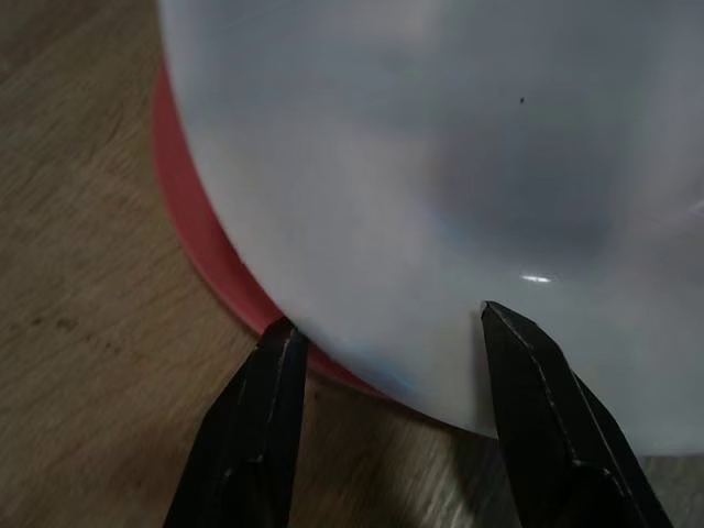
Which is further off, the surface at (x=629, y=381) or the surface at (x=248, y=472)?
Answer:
The surface at (x=629, y=381).
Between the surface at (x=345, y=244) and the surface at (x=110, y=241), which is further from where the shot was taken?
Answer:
The surface at (x=110, y=241).
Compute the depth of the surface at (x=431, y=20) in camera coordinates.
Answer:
4.9 inches.
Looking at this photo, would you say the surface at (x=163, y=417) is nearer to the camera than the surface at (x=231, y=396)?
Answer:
No.
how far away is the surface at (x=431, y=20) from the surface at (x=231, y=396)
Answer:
4.3 inches.
